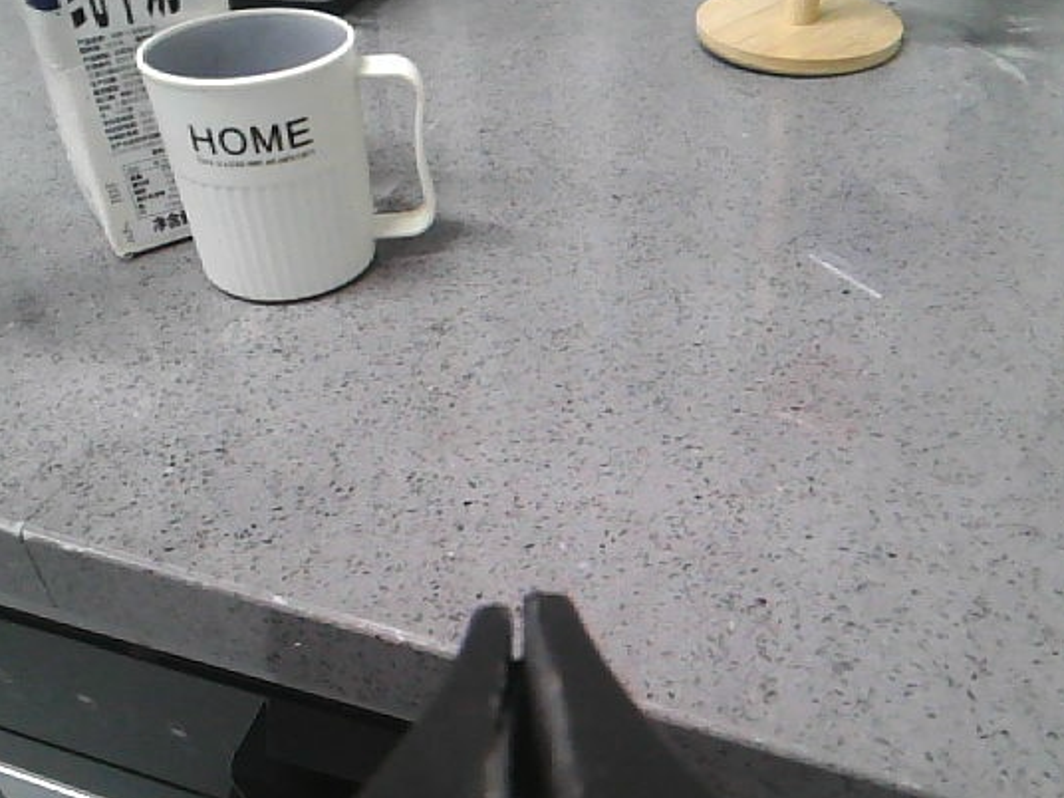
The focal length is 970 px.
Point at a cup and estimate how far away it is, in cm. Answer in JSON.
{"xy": [253, 86], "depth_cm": 34.7}
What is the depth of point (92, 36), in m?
0.386
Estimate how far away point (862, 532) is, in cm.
29.9
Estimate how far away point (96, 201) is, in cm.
42.5
